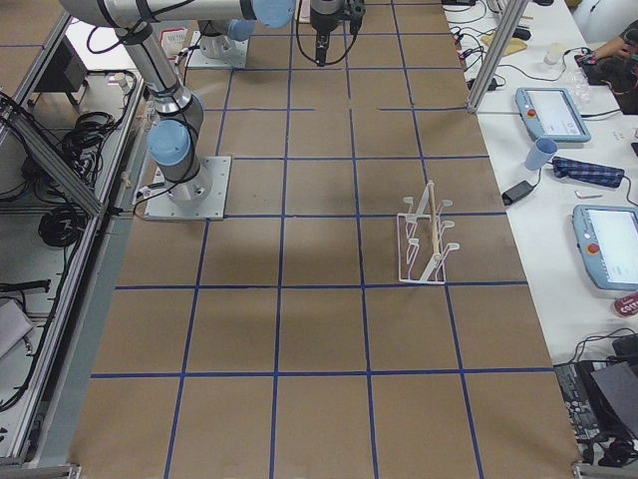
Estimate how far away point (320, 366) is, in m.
0.954
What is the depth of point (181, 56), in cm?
155.0
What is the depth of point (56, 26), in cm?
166.6
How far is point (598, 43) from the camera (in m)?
1.876
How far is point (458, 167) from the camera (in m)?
1.267
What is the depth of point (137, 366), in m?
0.953
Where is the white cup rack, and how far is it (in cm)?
(423, 251), 111.0 cm
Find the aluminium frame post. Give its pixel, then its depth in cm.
(509, 22), 110.7 cm
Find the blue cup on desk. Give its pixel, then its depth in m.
(544, 148), 1.312 m
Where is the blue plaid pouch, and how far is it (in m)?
(580, 172), 1.310 m
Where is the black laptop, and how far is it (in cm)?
(600, 397), 90.4 cm
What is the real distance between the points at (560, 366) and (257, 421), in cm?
79.5
